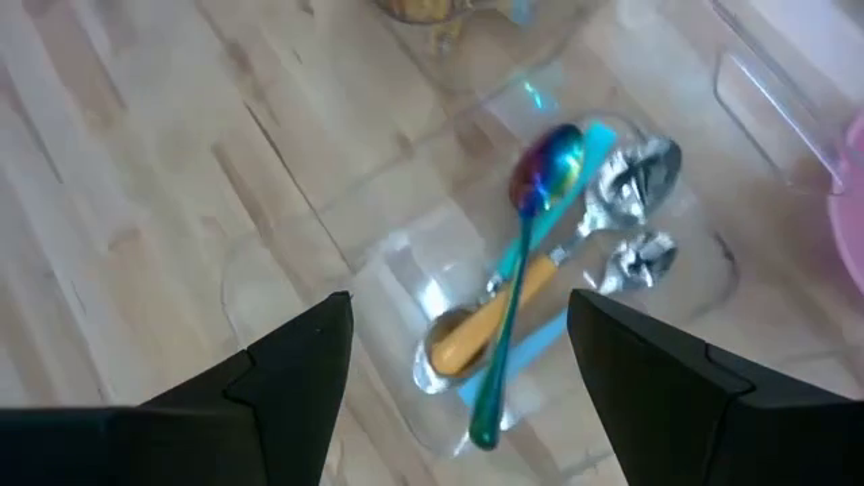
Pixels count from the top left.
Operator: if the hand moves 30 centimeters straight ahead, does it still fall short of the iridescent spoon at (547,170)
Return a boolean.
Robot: False
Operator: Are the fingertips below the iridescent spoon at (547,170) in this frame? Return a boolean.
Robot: True.
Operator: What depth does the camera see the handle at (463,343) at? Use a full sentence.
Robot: The z-distance from the camera to the handle at (463,343) is 26.8 centimeters.
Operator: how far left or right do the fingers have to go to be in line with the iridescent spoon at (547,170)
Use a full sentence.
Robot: Relative to the jaws, the side-to-side position of the iridescent spoon at (547,170) is 6.1 centimeters right.
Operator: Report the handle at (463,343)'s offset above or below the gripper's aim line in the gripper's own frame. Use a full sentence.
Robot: The vertical component of the handle at (463,343)'s offset from the gripper axis, in the wrist image, is 9.7 centimeters down.
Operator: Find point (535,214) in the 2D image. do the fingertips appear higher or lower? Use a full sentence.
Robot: The fingertips are lower in the 2D image.
